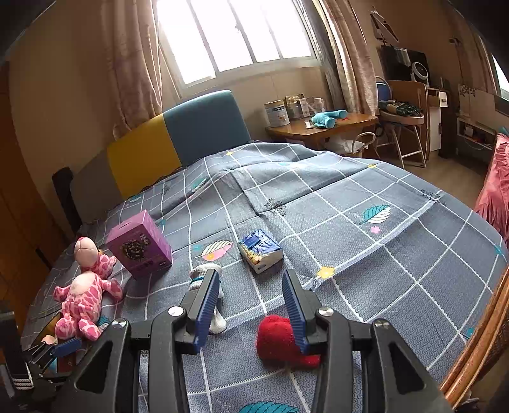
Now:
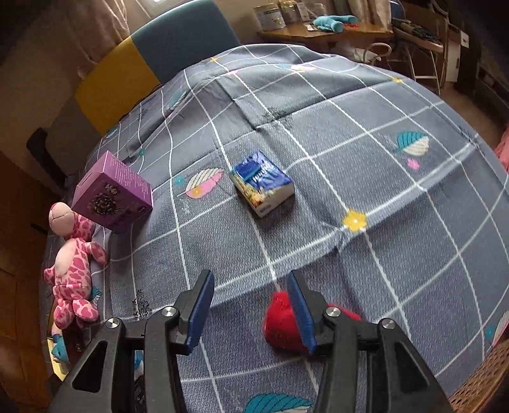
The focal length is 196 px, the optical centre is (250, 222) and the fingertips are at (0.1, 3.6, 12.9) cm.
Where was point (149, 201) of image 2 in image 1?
[170, 258]
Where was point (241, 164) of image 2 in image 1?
[247, 237]
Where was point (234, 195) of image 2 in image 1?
[240, 260]
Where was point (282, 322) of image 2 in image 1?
[272, 334]
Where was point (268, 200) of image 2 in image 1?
[264, 261]
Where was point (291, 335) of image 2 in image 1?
[279, 346]
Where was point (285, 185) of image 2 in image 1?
[277, 250]
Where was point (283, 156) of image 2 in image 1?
[277, 234]
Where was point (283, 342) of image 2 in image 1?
[272, 353]
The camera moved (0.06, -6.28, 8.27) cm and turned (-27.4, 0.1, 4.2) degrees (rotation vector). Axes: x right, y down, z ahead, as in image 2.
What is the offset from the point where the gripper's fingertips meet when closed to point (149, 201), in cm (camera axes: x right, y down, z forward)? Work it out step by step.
Match in image 1: (170, 258)
Lens distortion: too large to triangulate
Depth ≈ 30.9 cm
Right of the camera ≈ -17.6 cm
Down from the camera ≈ -3.6 cm
Offset = (right, down, depth) - fingertips = (-17.6, -3.6, 30.9) - (0.1, 3.6, 12.9) = (-17.7, -7.2, 18.0) cm
Between the fingers? no
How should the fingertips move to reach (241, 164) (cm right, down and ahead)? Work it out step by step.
Match in image 1: (247, 237)
Lens distortion: too large to triangulate
Depth ≈ 24.3 cm
Right of the camera ≈ -1.0 cm
Down from the camera ≈ -7.4 cm
Offset = (right, down, depth) - fingertips = (-1.0, -7.4, 24.3) - (0.1, 3.6, 12.9) = (-1.1, -11.0, 11.4) cm
Between the fingers? no
